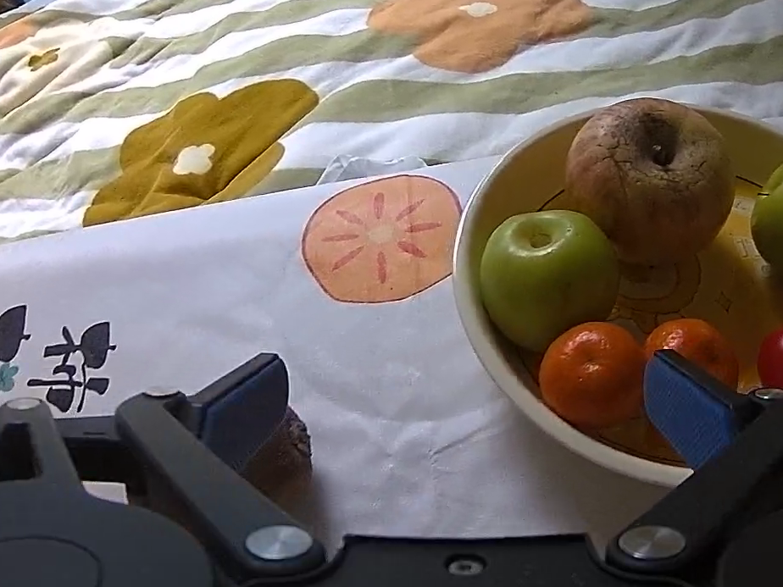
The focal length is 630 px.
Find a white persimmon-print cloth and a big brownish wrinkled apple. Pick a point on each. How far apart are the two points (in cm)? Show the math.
White persimmon-print cloth: at (375, 377), depth ~ 25.7 cm
Big brownish wrinkled apple: at (651, 182), depth ~ 23.6 cm
Offset in the image plane ~ 13.5 cm
Depth offset = 25.7 - 23.6 = 2.1 cm
Total distance = sqrt(offset in the image plane**2 + depth offset**2) = sqrt(13.5**2 + 2.1**2) = 13.7 cm
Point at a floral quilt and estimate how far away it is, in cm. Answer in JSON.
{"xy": [308, 38], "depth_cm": 80.5}
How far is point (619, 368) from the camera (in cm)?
19.9
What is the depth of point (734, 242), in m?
0.28
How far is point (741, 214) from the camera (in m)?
0.29
